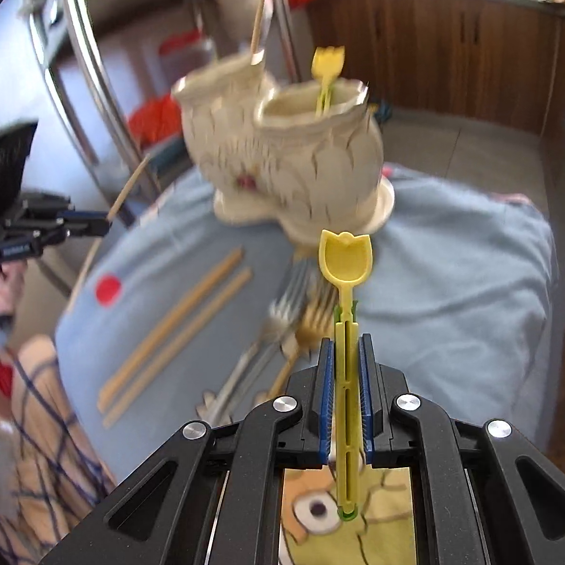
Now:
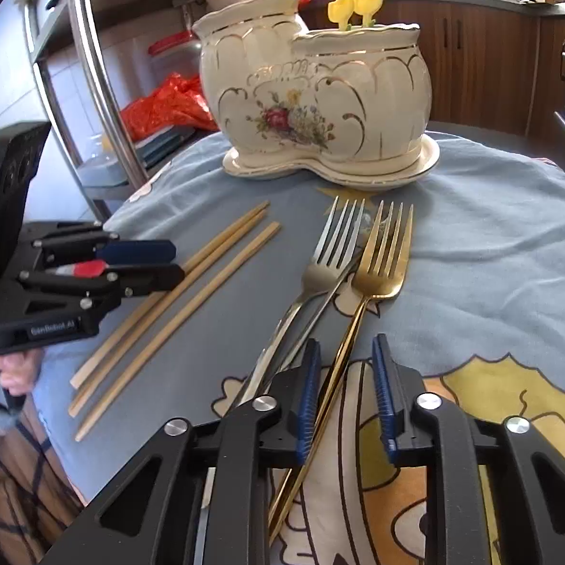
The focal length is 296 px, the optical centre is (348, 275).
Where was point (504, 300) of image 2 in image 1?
[409, 361]
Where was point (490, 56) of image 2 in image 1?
[507, 53]
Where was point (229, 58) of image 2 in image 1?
[202, 129]
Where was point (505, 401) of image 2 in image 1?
hidden
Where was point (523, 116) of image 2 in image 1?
[539, 115]
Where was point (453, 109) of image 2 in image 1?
[468, 102]
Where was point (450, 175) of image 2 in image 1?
[405, 225]
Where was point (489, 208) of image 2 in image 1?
[428, 266]
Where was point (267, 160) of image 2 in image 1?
[246, 209]
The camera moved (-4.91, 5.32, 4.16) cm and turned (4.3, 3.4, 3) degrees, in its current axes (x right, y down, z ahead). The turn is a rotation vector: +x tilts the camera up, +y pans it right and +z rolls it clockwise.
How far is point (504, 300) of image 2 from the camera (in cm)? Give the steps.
Match in image 1: (409, 361)
Lens distortion: too large to triangulate
Depth: about 13.8 cm
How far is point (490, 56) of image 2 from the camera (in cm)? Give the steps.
Match in image 1: (507, 53)
Lens distortion: too large to triangulate
Depth: about 96.6 cm
